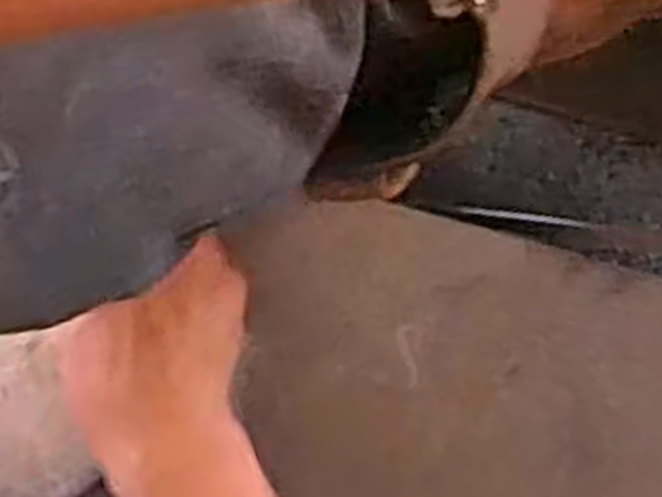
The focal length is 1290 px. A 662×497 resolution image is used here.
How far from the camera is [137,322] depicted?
531 mm

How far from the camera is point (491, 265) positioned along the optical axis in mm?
612

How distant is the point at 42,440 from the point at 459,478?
19.5cm

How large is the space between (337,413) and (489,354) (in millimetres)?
78

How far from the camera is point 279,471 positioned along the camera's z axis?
2.019 feet

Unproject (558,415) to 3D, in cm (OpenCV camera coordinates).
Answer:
(11.0, 8.0, 61.0)

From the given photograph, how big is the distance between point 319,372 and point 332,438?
3.2 cm

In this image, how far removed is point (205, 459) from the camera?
0.519 metres

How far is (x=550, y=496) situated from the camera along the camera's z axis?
60.8 centimetres

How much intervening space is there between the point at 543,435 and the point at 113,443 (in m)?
0.208

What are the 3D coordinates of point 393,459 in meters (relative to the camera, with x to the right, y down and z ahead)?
(0.030, 0.101, 0.611)

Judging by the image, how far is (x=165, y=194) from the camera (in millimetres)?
340

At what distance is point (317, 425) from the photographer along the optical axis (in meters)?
0.612

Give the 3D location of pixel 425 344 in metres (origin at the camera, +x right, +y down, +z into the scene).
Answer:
(0.045, 0.046, 0.610)

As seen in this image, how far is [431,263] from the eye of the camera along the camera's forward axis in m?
0.609

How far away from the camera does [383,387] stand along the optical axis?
610mm
